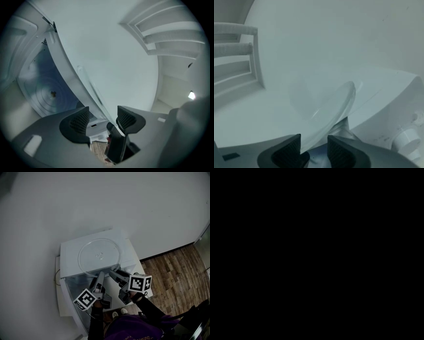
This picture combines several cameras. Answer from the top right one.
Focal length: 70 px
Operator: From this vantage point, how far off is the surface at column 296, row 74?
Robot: 497 mm.
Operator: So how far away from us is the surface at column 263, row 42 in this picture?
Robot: 557 mm.
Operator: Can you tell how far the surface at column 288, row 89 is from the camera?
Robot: 554 mm.
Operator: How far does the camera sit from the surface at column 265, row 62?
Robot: 598 mm.
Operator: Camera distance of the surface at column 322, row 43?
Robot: 391 mm.
